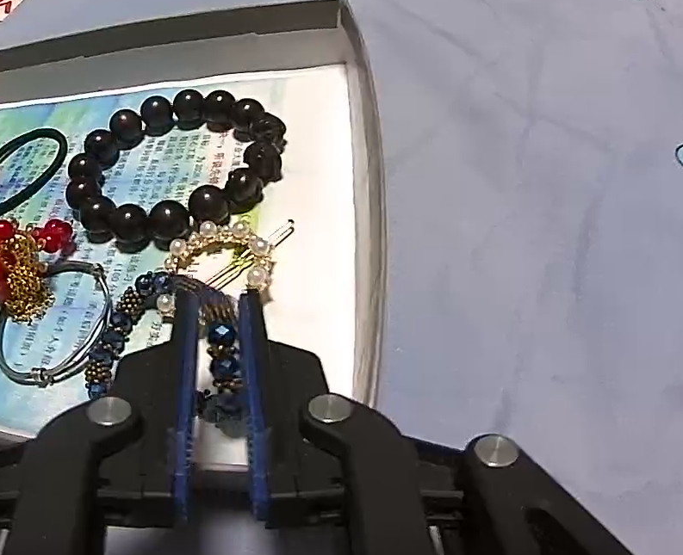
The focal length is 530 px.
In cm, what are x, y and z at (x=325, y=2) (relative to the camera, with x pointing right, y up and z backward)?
(-0.3, 11.7, -20.7)

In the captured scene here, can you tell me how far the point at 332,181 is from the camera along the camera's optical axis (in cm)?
18.9

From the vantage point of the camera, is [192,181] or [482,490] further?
[192,181]

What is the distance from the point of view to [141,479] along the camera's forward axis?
69mm

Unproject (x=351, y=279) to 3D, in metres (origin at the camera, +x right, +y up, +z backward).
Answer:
(0.003, -0.001, -0.164)

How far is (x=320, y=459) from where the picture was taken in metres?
0.078

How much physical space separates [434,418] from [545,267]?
0.205 feet

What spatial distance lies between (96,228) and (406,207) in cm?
11.1

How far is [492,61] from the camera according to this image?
23.0cm

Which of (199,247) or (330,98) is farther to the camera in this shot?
(330,98)

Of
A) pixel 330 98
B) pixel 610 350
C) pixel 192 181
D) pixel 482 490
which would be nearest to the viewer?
pixel 482 490

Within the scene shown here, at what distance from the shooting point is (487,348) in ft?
0.496

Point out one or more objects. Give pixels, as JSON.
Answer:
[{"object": "blue beaded bracelet", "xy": [125, 323]}]

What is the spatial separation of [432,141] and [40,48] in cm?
19.7

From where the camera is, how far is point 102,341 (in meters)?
0.156

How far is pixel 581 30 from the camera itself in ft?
0.807

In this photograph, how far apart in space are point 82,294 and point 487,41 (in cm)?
21.8

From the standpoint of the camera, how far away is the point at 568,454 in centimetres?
13.1
